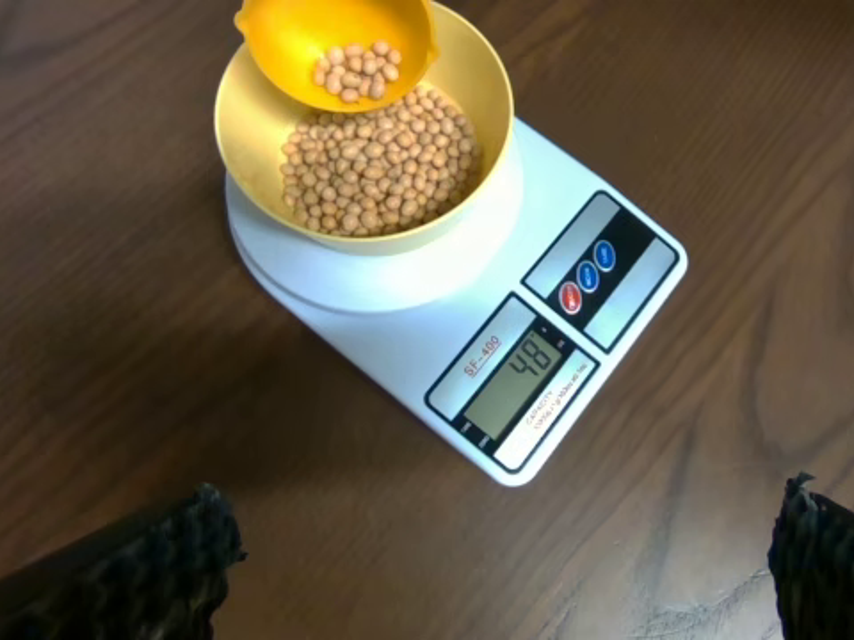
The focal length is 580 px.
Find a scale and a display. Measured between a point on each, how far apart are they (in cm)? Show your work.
Scale: at (491, 320), depth ≈ 27.5 cm
Display: at (531, 363), depth ≈ 27.4 cm
Gap across the image ≈ 2.7 cm
Depth gap = 27.5 − 27.4 = 0.1 cm
Total distance = √(gap across the image² + depth gap²) = √(2.7² + 0.1²) = 2.7 cm
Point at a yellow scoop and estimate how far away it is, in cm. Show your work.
Location: (289, 27)
Edge pixels: (253, 56), (436, 56)
Apparent size = 436 − 253 = 183 px
Real size ≈ 7.4 cm
Depth = focal length × real size ÷ apparent size = 580 × 7.4 ÷ 183 = 23.5 cm
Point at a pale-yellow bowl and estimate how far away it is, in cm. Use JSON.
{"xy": [258, 114], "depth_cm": 25.0}
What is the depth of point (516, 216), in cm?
28.5
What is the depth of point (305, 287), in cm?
26.0
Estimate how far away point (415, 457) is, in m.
0.276
